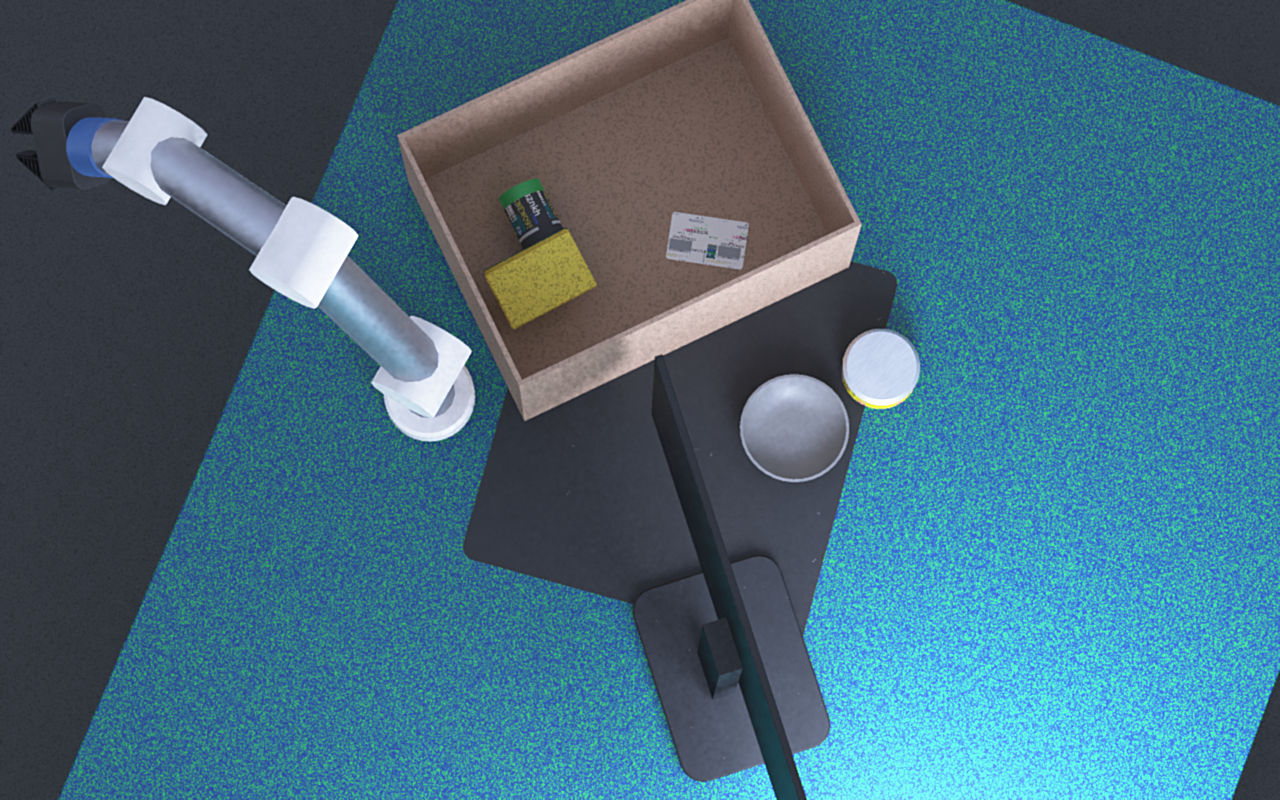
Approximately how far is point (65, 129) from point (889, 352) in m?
0.932

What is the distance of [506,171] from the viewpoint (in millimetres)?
4172

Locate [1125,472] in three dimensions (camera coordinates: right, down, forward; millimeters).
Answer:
(536, 80, 4122)

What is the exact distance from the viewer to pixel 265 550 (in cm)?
410.1

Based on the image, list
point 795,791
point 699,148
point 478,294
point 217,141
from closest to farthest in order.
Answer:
point 795,791, point 478,294, point 699,148, point 217,141

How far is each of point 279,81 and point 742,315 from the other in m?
1.006

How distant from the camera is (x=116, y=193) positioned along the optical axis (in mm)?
4860

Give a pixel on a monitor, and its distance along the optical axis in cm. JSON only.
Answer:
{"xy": [725, 659], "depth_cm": 380.3}

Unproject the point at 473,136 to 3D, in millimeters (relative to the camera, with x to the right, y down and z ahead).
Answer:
(-182, -288, 4089)

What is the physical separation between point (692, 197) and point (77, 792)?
941 mm

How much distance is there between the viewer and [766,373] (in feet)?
13.575

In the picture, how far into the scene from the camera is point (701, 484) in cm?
365.7

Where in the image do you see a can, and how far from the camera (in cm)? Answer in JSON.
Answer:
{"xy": [880, 368], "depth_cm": 410.4}

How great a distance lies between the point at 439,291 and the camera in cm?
415.2

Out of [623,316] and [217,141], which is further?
[217,141]

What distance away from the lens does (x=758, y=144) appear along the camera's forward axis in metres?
4.179

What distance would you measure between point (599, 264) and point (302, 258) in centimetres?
62.0

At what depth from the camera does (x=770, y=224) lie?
13.660 feet

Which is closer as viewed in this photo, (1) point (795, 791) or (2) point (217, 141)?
(1) point (795, 791)
